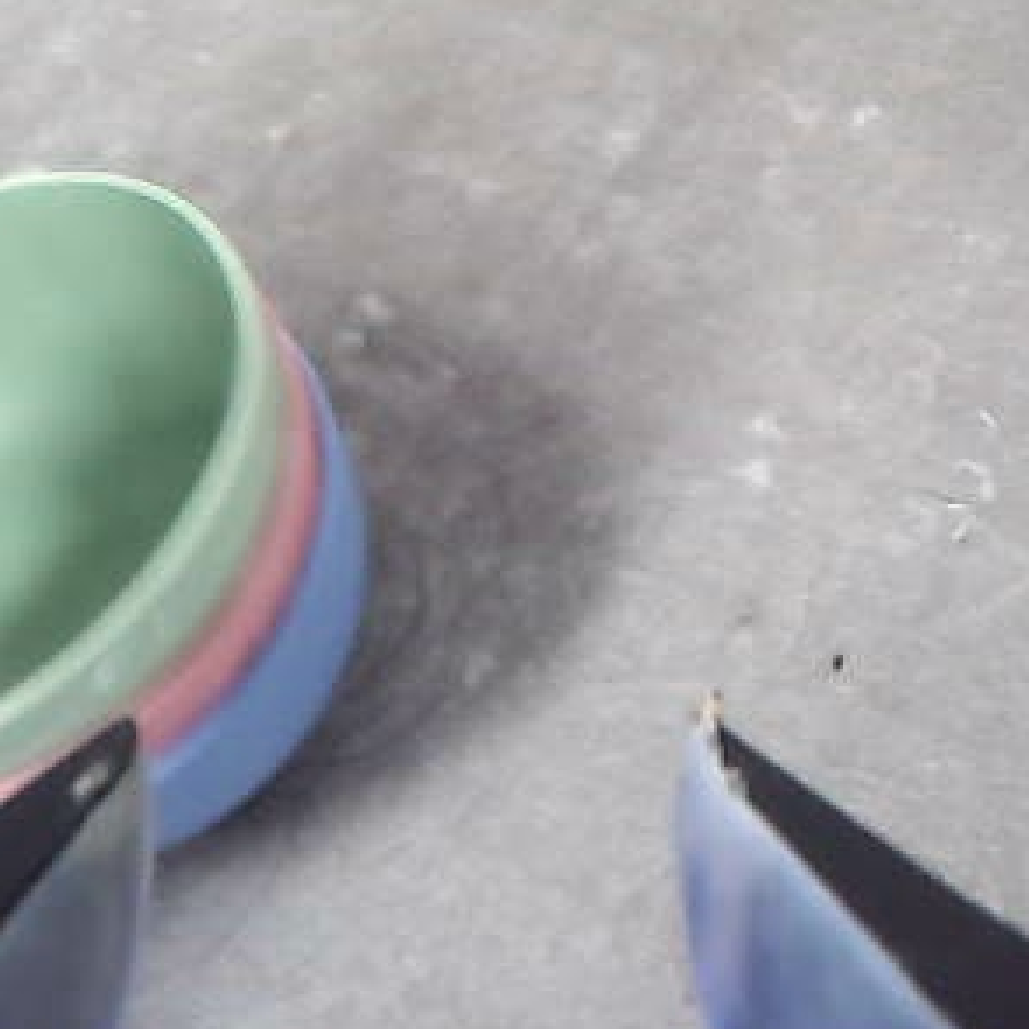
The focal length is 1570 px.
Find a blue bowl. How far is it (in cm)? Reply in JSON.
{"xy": [243, 740], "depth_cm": 32.1}
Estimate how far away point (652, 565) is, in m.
0.388
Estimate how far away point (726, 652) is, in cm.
37.1
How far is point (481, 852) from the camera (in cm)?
36.4
